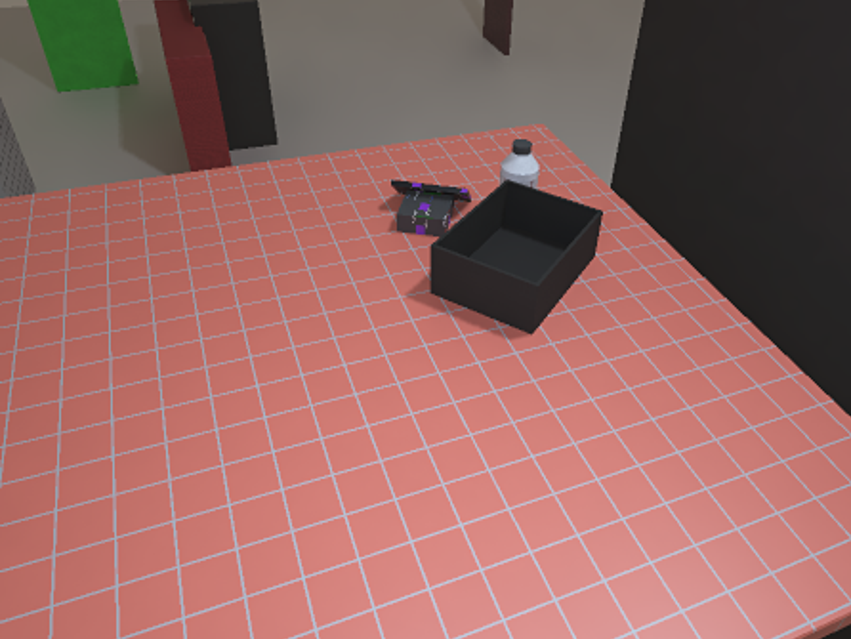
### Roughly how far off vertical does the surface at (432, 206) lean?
90 degrees.

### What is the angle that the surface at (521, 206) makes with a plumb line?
0 degrees.

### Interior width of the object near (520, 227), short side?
148 millimetres.

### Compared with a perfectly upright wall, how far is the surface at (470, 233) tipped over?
0 degrees.

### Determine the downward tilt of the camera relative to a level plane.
41 degrees.

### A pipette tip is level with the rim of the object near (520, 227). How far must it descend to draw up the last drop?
75 millimetres.

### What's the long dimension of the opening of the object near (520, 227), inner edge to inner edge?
202 millimetres.

